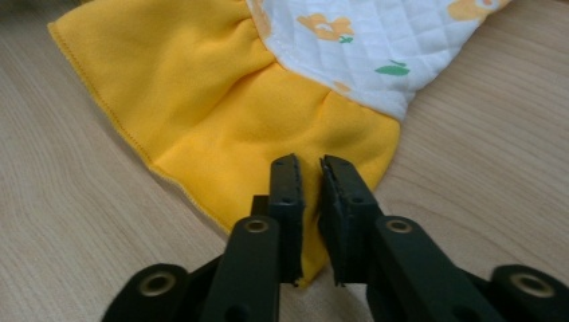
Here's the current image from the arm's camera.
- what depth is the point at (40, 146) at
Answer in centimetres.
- Looks like 13.7 centimetres.
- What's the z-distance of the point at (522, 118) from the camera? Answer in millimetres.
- Around 128 millimetres.
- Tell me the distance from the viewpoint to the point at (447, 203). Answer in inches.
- 4.4 inches, roughly.
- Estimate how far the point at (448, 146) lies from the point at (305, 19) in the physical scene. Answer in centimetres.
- About 9.0 centimetres apart.
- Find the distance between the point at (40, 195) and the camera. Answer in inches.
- Somewhere near 4.9 inches.
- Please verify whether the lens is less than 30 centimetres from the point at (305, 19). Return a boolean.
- true
